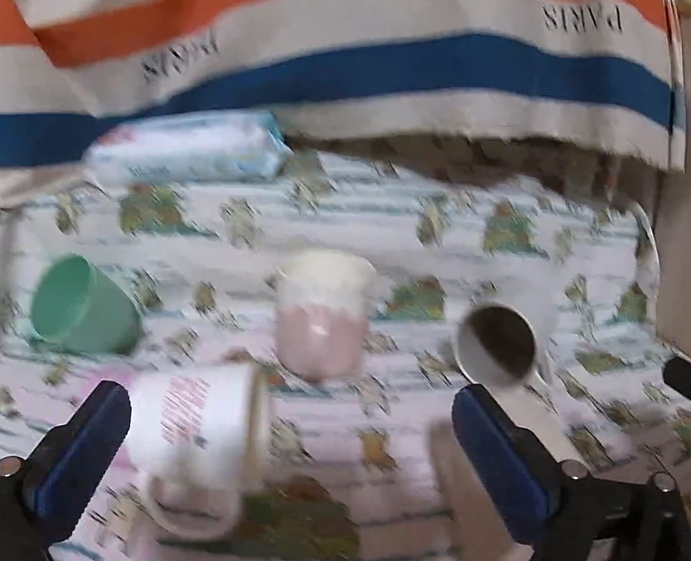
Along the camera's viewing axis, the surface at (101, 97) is 35.7 cm out.
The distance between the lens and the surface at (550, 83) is 38.6 cm.
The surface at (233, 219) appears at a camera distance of 36.3 cm.
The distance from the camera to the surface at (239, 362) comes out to 33.5 cm.
